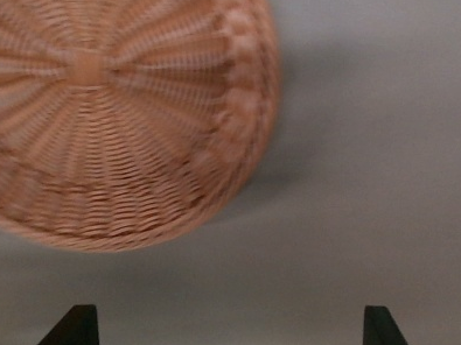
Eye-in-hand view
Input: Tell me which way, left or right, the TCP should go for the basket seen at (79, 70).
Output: left
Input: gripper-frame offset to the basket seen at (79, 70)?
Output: 13.6 cm to the left / 9.6 cm up / 21.5 cm forward
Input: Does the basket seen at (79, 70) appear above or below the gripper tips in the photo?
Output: above
